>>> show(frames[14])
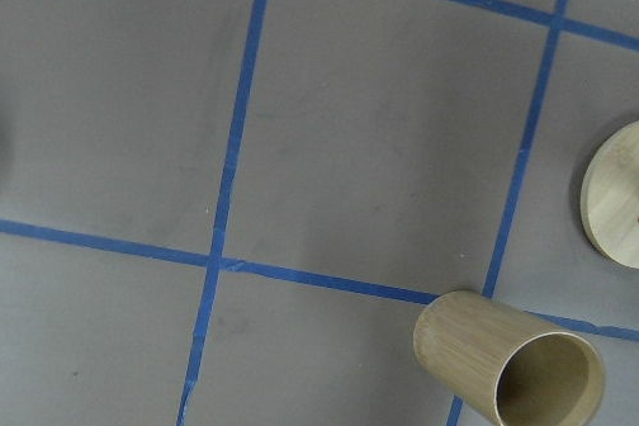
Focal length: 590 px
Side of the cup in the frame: right.
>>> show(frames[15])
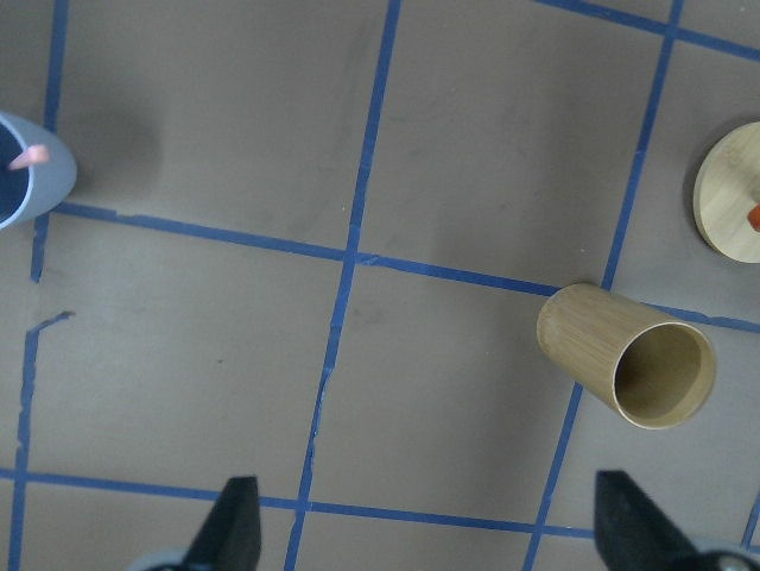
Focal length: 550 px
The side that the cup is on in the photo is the right.
